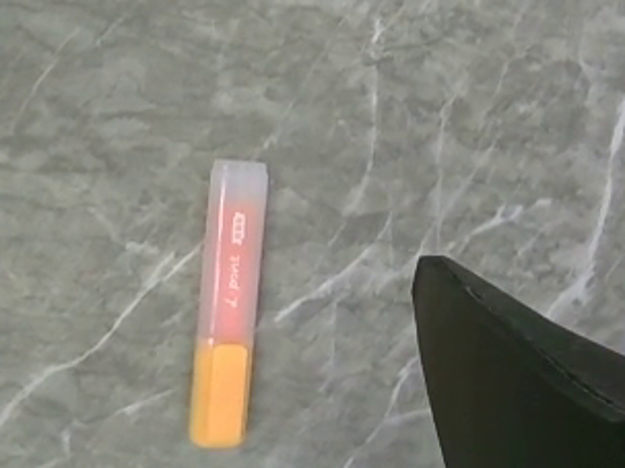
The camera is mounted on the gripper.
Input: Does a 0.39 inches opening suffice to grasp the pink-and-orange highlighter at <240, 184> across its width? (Y/N)
Output: N.
Input: how big is the pink-and-orange highlighter at <240, 184> lengthwise
[inches] Tell me briefly.
Output: Roughly 4.6 inches at its longest.
Input: What distance separates the pink-and-orange highlighter at <240, 184> from the camera in inches? Tell me briefly.
Output: The camera is 12.7 inches from the pink-and-orange highlighter at <240, 184>.
